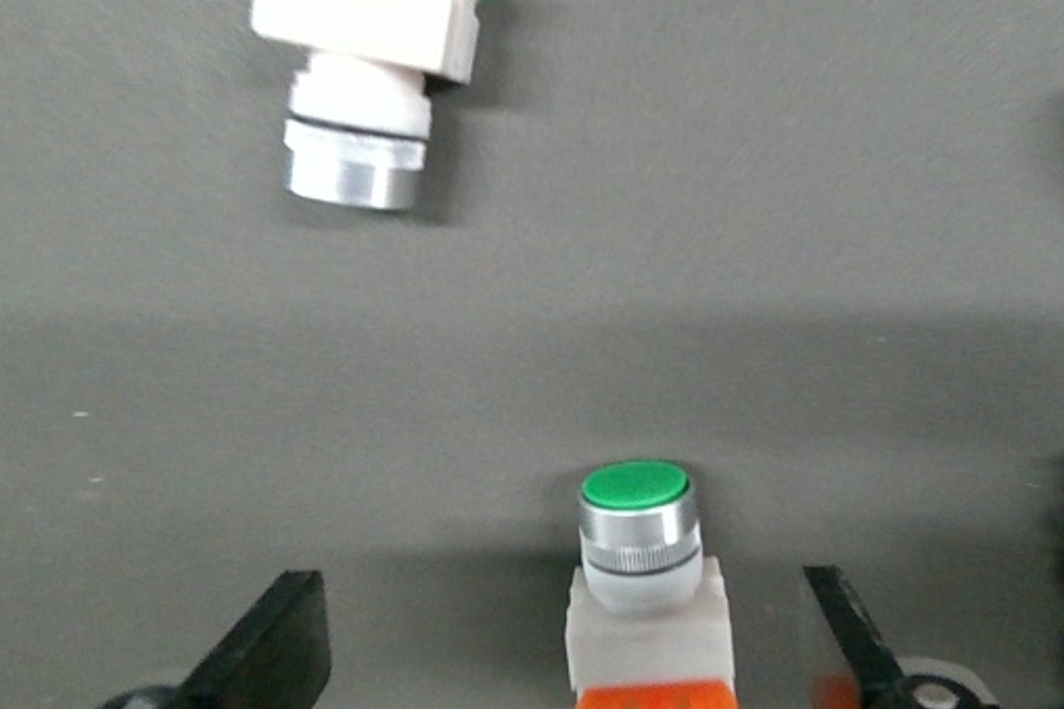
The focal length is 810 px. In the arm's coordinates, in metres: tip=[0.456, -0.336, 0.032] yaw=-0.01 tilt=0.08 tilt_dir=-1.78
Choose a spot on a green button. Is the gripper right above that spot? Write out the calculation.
Green button: at (646, 609)
Where the gripper would land: (577, 539)
Error right in the image: about 0.017 m
Error up in the image: about -0.005 m
Image right, in the arm's axes = (cos(yaw), sin(yaw)) = (cos(-0.01), sin(-0.01)) = (1.000, -0.010)
Image up, in the arm's axes = (-sin(yaw), cos(yaw)) = (0.010, 1.000)
Move = error right * image right + error up * image up = 0.017 * (1.000, -0.010) + (-0.005) * (0.010, 1.000) = (0.017, -0.005) m
New position = tip + move = (0.456, -0.336) + (0.017, -0.005) = (0.473, -0.341) m
Distance to move = sqrt(0.017^2 + (-0.005)^2) = 0.018 m
Lined up (within 0.02 m)? 0.018 < 0.02, so yes
